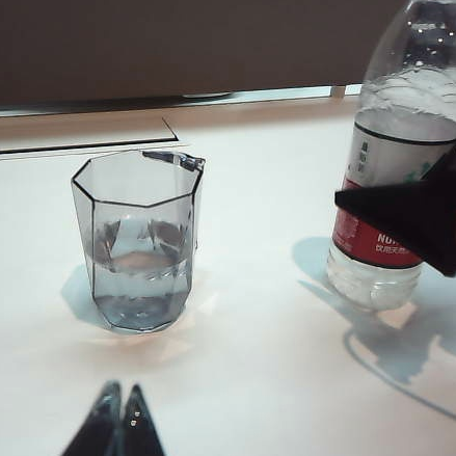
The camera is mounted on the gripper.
jaws-to-bottle translation = Right 14.8 centimetres / up 1.3 centimetres / forward 20.7 centimetres.
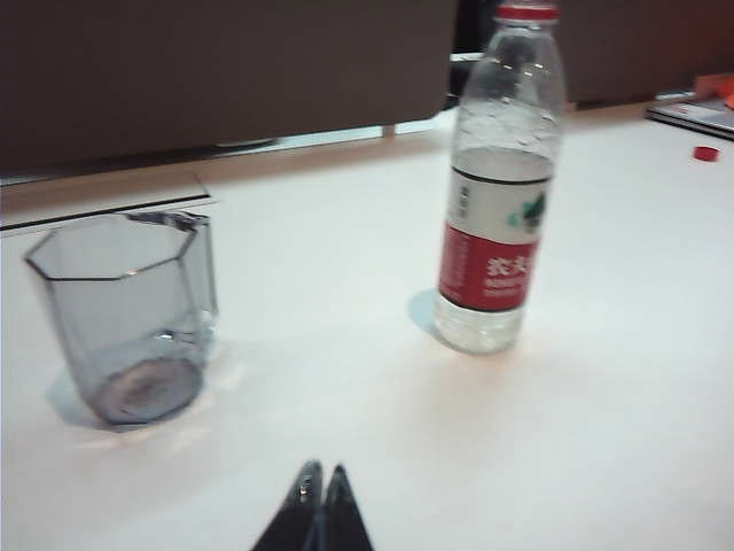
jaws-to-bottle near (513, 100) translation = Right 8.1 centimetres / up 2.6 centimetres / forward 22.9 centimetres.
